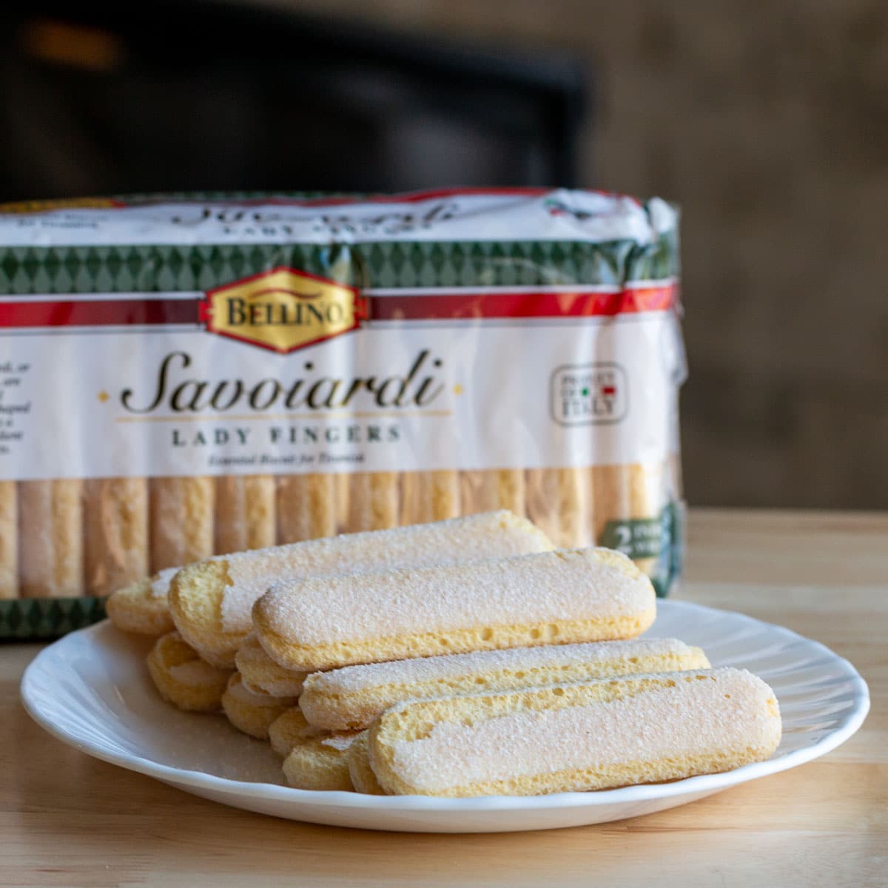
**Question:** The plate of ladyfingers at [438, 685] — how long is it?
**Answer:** 21.7 centimetres

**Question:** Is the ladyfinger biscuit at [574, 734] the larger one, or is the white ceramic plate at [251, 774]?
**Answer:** the white ceramic plate

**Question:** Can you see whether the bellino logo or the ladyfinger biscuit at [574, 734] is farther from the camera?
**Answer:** the bellino logo

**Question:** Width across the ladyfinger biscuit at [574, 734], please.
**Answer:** 2.5 centimetres

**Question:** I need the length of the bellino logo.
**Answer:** 5.6 centimetres

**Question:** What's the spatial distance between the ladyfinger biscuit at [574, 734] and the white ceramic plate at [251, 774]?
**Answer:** 9.8 centimetres

